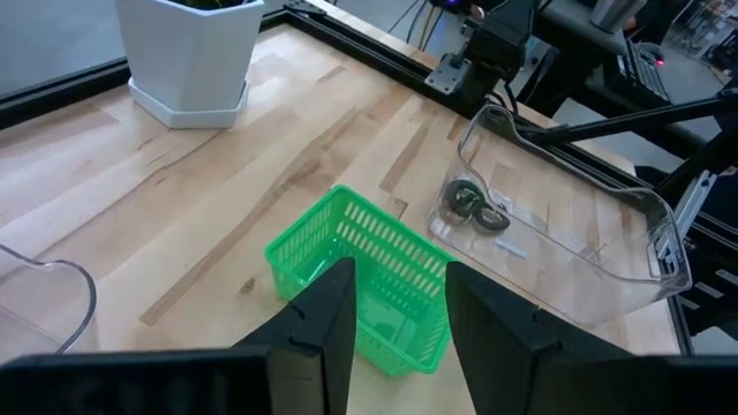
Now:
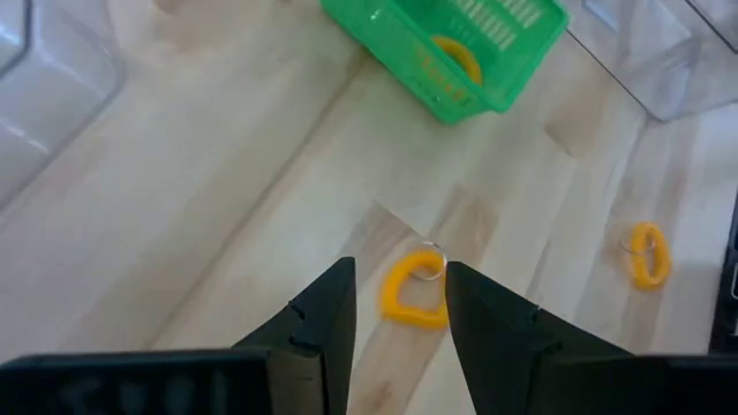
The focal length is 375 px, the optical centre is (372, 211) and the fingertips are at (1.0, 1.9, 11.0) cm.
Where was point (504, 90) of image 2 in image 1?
[429, 354]
